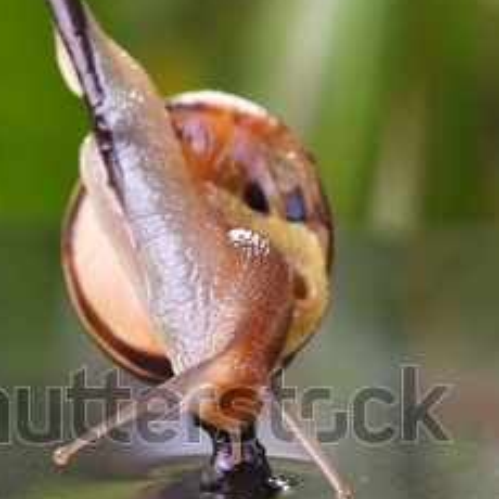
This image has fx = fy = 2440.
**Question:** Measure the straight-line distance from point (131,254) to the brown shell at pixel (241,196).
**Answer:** 0.010 meters

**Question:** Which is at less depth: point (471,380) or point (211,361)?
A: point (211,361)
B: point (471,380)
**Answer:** A

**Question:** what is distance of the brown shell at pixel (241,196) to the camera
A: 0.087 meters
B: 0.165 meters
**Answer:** B

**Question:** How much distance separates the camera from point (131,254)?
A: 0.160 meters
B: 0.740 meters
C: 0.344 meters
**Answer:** A

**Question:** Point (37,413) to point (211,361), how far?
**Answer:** 0.019 meters

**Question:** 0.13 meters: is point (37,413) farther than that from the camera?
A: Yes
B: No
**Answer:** A

